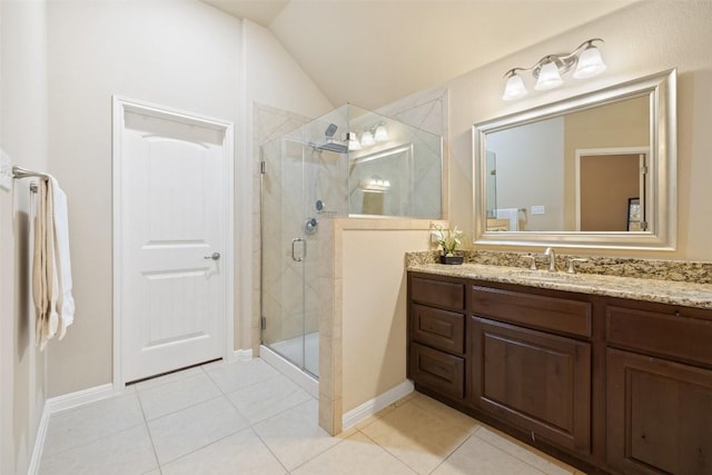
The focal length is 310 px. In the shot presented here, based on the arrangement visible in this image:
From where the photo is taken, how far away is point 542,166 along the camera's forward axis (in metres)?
1.98

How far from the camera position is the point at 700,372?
1087 mm

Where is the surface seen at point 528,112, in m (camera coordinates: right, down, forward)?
(1.13, -0.81, 2.00)

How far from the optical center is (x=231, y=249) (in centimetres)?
260

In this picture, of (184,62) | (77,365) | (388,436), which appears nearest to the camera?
(388,436)

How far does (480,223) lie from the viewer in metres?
2.26

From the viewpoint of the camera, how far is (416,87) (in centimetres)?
262

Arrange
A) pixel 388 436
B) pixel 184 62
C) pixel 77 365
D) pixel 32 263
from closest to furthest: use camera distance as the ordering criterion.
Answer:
pixel 32 263 < pixel 388 436 < pixel 77 365 < pixel 184 62

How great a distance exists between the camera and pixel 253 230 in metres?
2.68

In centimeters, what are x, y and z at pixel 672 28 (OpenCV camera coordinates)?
(157, -104, 152)

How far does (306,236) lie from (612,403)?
6.61 feet

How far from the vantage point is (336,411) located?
1672mm

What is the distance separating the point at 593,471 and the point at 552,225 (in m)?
1.27

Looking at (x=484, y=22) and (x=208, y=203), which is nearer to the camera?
(x=484, y=22)

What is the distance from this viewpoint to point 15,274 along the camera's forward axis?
1.21 m

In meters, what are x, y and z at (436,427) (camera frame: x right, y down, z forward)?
(0.46, 1.08, 1.73)

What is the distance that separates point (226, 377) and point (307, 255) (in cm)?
111

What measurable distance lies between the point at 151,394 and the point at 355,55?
307 cm

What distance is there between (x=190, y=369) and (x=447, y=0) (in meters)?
3.27

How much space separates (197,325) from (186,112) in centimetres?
169

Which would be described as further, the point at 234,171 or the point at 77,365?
the point at 234,171

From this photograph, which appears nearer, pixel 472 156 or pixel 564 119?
pixel 564 119

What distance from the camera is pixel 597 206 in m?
1.77
